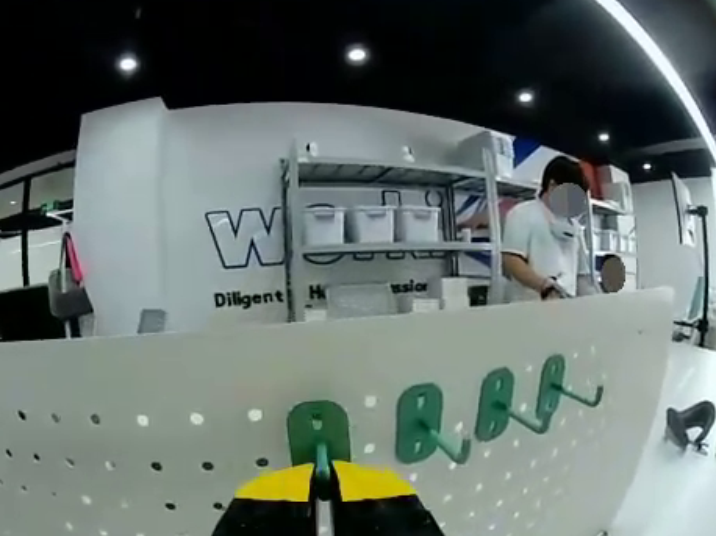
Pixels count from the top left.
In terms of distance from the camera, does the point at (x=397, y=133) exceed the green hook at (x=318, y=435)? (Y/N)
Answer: Y.
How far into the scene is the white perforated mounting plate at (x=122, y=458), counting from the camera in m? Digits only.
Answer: 0.11
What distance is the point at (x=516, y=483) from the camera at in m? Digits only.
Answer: 0.18
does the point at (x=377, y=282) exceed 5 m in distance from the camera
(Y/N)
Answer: N.
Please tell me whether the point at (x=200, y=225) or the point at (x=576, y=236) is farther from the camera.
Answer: point at (x=200, y=225)
